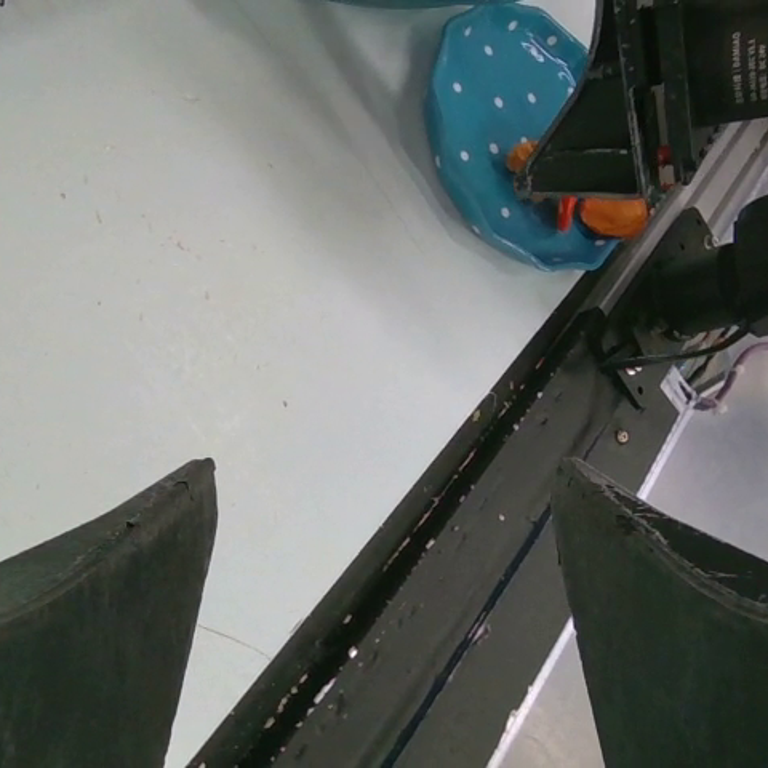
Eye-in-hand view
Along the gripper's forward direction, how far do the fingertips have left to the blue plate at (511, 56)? About 41.9 centimetres, forward only.
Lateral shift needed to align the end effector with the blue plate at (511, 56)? My estimate is 8.9 centimetres to the right.
